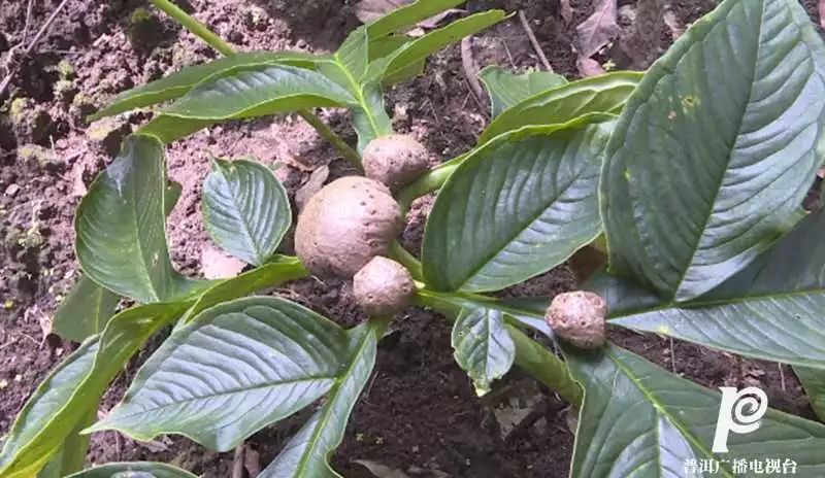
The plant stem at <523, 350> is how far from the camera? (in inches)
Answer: around 21.4 inches
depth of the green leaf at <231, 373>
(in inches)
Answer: around 19.7 inches
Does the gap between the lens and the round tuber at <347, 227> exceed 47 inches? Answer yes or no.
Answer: no
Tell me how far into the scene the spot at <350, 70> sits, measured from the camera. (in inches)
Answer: around 24.2 inches
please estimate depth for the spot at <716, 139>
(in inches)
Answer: around 18.6 inches
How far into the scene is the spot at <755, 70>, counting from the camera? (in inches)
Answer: around 18.4 inches
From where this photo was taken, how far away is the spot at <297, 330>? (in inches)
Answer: around 20.1 inches
